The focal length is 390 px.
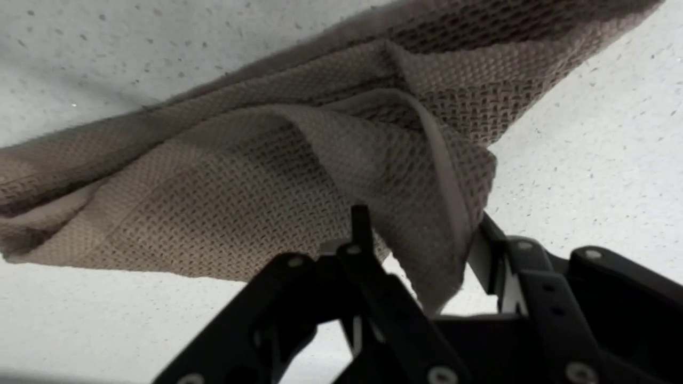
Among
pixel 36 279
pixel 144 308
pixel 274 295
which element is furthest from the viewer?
pixel 144 308

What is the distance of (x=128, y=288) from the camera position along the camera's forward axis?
11.76 inches

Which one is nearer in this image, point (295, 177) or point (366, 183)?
point (366, 183)

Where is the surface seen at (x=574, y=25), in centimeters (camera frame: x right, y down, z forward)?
(8.7, -6.1, 14.8)

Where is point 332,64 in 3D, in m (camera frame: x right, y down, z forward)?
(-0.005, -0.052, 0.164)

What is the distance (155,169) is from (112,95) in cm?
3.8

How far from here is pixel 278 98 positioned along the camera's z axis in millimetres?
175

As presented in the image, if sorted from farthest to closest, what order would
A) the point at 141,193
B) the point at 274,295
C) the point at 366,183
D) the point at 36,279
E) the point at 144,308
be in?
the point at 144,308, the point at 36,279, the point at 141,193, the point at 366,183, the point at 274,295

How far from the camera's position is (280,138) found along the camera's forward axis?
0.186 m

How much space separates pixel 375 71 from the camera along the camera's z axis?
0.546 feet

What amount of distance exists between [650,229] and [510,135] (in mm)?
149

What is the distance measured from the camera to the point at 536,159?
0.216 m

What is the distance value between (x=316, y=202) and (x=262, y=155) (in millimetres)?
37

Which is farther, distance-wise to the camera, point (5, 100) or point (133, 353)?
point (133, 353)

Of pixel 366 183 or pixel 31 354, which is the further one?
pixel 31 354

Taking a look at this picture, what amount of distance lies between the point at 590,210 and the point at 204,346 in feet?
0.825

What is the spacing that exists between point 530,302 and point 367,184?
92 mm

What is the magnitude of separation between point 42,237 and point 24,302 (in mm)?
149

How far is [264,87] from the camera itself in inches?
6.67

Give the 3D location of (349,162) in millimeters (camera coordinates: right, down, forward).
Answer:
(2, -11, 168)

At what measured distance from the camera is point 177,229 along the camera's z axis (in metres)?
0.205

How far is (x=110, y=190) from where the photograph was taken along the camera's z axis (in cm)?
19.4

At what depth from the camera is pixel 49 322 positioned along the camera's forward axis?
332 millimetres
